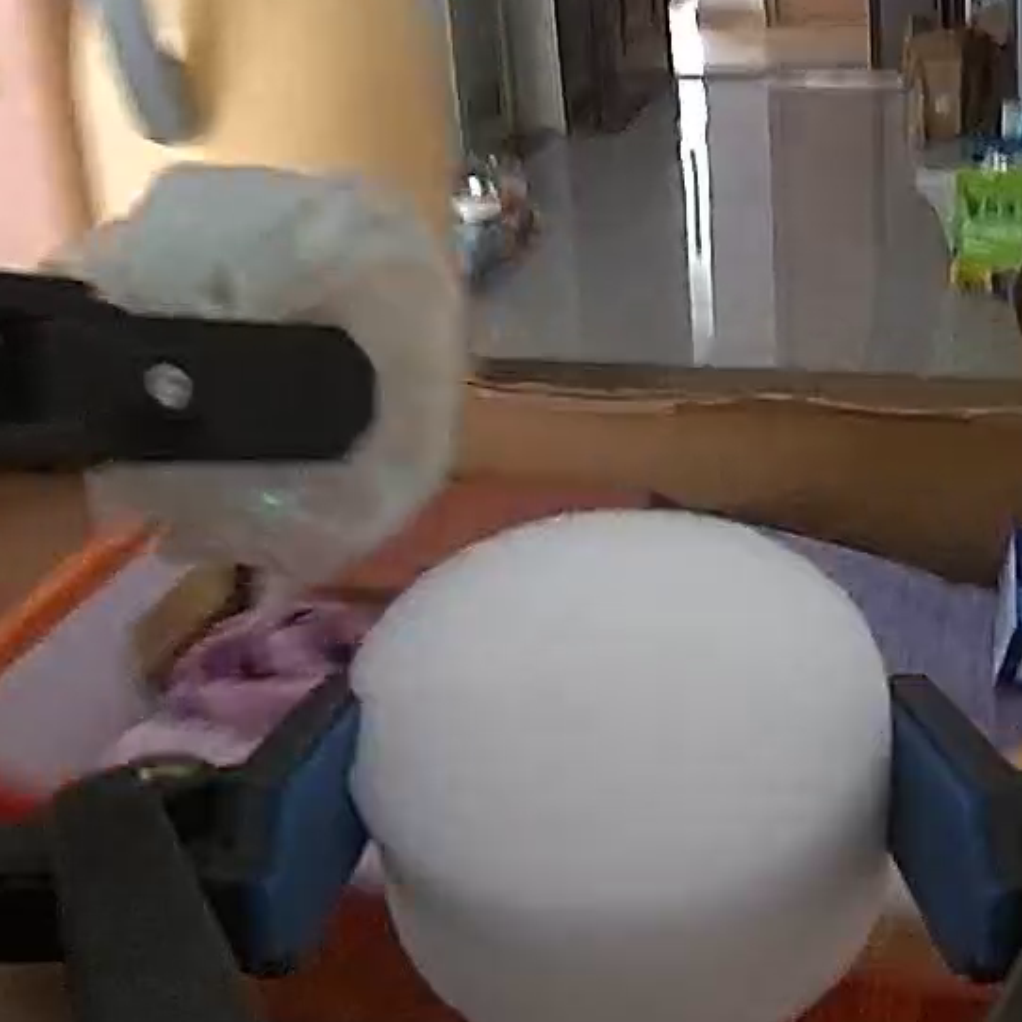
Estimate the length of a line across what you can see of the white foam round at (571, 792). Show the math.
Real size: about 5.1 cm
Edge pixels: (358, 805), (891, 774)
Apparent size = sqrt((891 - 358)^2 + (805 - 774)^2) = 534 px
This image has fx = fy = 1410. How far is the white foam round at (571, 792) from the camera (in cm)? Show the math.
Distance from the camera = focal length * real size / apparent size = 1410 * 5.1 / 534 = 13.5 cm
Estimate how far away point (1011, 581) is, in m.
0.39
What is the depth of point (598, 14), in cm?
433.1
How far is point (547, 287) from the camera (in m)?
3.15
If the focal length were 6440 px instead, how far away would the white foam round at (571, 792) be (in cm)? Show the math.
Distance from the camera = focal length * real size / apparent size = 6440 * 5.1 / 534 = 61.5 cm
